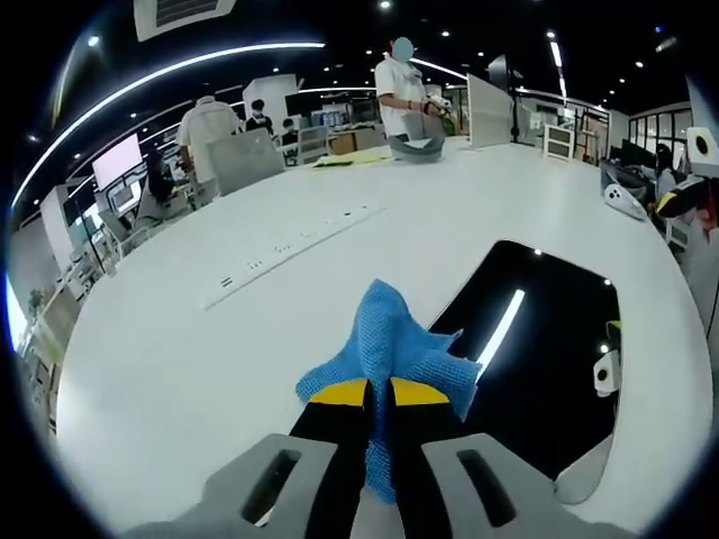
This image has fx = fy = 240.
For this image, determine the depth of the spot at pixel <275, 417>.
Approximately 0.122 metres
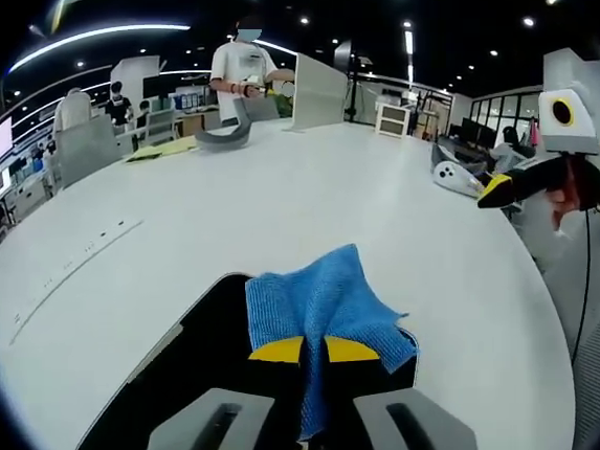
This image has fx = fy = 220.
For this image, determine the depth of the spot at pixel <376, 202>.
Approximately 0.320 metres
